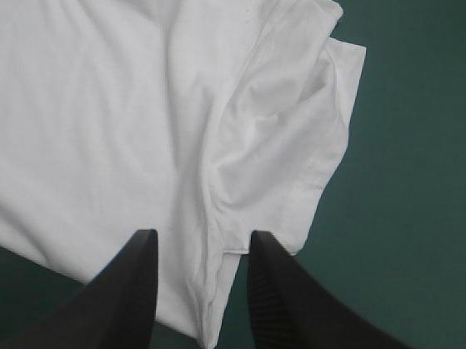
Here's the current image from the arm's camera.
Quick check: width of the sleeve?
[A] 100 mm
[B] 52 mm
A
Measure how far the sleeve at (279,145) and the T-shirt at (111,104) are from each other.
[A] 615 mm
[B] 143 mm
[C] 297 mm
B
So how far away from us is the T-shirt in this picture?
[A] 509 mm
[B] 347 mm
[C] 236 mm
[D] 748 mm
B
